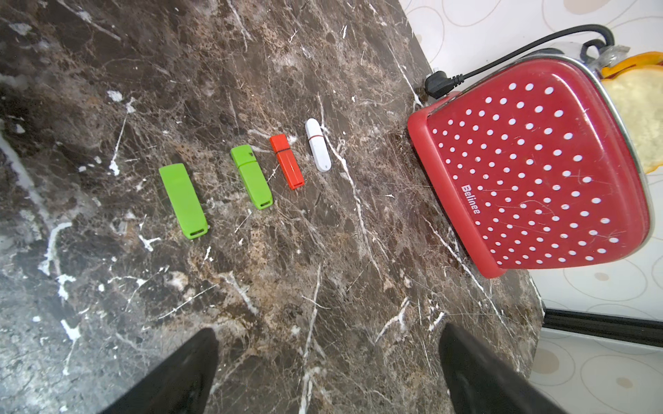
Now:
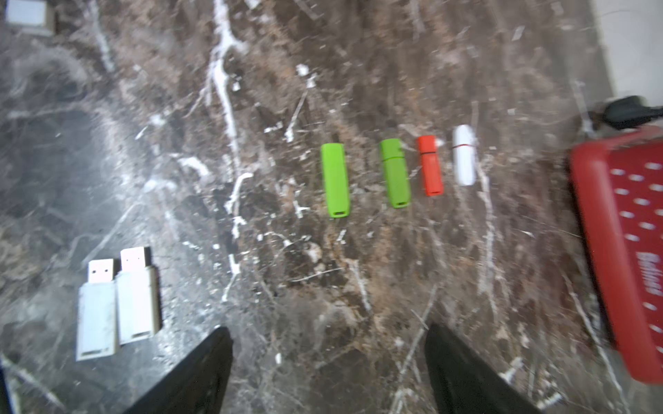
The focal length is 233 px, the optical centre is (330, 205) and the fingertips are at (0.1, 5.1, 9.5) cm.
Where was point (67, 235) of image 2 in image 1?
out of view
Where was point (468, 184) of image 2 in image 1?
[328, 169]
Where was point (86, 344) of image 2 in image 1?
out of view
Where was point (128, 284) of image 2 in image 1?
out of view
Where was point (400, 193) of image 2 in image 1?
[262, 195]
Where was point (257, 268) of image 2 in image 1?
[106, 321]
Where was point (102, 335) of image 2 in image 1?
out of view
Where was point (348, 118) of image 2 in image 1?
[187, 135]
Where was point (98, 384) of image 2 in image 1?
out of view
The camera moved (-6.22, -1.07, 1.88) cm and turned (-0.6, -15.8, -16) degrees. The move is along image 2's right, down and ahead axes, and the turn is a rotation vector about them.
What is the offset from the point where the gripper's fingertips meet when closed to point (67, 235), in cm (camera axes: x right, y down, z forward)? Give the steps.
Same point in image 1: out of view, so can't triangulate
Depth ≈ 14.5 cm
Right of the camera = (x − centre x) × depth ÷ focal length = (67 − 330) × 14.5 ÷ 233 = -16.4 cm
Down from the camera = (y − centre y) × depth ÷ focal length = (235 − 205) × 14.5 ÷ 233 = 1.9 cm
From the fingertips = (right, down, depth) − fingertips = (-16.4, 1.9, 14.5) − (0.1, 5.1, 9.5) = (-16.5, -3.2, 5.0) cm
Between the fingers? no
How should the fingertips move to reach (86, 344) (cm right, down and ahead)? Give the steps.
Same point in image 1: out of view, so can't triangulate
Depth ≈ 13.8 cm
Right of the camera ≈ -14.6 cm
Down from the camera ≈ 7.7 cm
From the fingertips = (right, down, depth) − fingertips = (-14.6, 7.7, 13.8) − (0.1, 5.1, 9.5) = (-14.7, 2.6, 4.3) cm
Between the fingers? no
